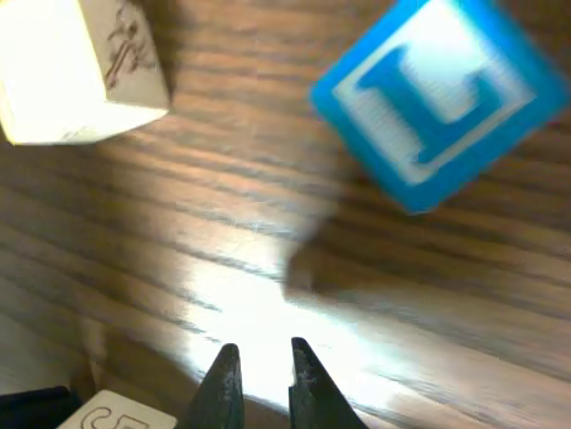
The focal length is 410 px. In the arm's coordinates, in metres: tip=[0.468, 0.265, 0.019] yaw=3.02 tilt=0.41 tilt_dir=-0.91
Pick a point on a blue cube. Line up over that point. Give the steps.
Blue cube: at (443, 87)
Going straight down, the gripper lands at: (278, 334)
Offset right in the image ≈ 0.035 m
Offset up in the image ≈ 0.061 m
Image right, in the arm's axes = (cos(yaw), sin(yaw)) = (cos(3.02), sin(3.02)) = (-0.993, 0.121)
Image up, in the arm's axes = (-sin(yaw), cos(yaw)) = (-0.121, -0.993)
Move = offset right · image right + offset up · image up = 0.035 · (-0.993, 0.121) + 0.061 · (-0.121, -0.993) = (-0.042, -0.056) m
Target = tip + move = (0.468, 0.265) + (-0.042, -0.056) = (0.426, 0.209) m
Distance to move = √((-0.042)² + (-0.056)²) = 0.070 m
Already lined up (within 0.02 m)? 0.070 ≥ 0.02, so no
